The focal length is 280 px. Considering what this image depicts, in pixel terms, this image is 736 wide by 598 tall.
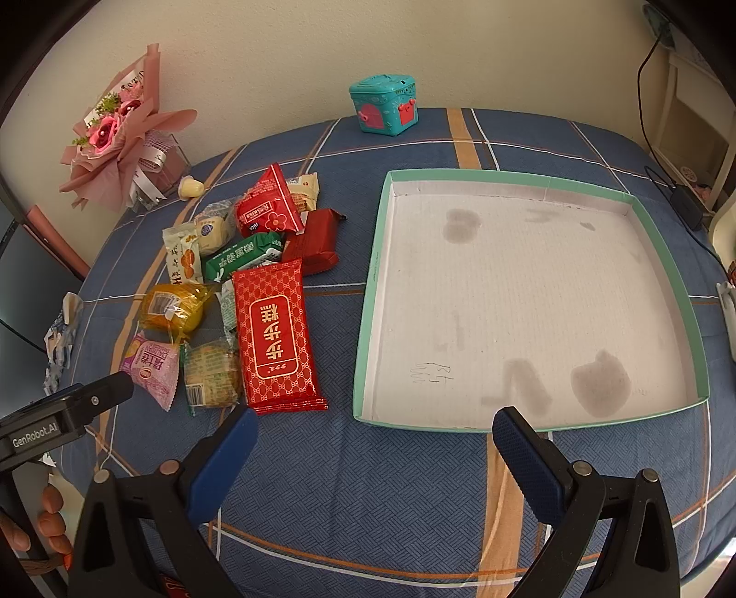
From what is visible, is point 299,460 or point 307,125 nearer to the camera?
point 299,460

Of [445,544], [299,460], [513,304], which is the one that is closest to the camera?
[445,544]

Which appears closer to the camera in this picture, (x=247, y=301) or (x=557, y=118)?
(x=247, y=301)

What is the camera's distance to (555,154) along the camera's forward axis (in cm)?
27.1

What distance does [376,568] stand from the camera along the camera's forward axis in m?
0.129

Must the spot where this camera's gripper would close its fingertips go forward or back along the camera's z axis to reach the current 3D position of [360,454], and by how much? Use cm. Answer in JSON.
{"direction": "forward", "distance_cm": 4.0}

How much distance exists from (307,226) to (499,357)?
0.640ft

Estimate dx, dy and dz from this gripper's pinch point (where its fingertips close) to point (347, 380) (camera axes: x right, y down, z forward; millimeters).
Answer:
(-19, 3, 66)

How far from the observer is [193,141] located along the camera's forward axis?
0.455 m

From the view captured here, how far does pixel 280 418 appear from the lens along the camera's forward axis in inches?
7.54

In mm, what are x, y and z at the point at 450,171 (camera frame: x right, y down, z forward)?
(75, -147, 238)

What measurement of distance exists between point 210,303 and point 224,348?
0.301ft

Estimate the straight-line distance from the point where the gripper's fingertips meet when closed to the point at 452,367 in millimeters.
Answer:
75

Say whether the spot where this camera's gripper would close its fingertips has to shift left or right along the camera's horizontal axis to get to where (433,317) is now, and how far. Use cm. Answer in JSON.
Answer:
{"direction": "right", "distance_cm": 4.3}

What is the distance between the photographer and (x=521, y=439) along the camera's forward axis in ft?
0.257

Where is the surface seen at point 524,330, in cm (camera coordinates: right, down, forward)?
(10.9, 0.5, 18.3)

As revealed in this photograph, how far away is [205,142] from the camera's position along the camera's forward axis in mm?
464

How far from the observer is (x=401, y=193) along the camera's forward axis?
0.870 ft

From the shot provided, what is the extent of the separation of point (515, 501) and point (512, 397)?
0.229ft

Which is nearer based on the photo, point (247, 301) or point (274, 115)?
point (247, 301)

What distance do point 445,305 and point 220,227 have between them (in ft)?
0.789

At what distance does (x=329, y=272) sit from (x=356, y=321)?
58 millimetres

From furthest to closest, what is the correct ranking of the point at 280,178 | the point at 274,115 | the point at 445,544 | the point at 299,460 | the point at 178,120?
the point at 274,115, the point at 178,120, the point at 280,178, the point at 299,460, the point at 445,544

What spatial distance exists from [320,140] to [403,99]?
0.480 feet

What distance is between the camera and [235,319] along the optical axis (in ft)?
0.689

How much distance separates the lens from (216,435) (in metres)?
0.077

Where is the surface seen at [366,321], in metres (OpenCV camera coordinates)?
(-0.004, -0.002, 0.182)
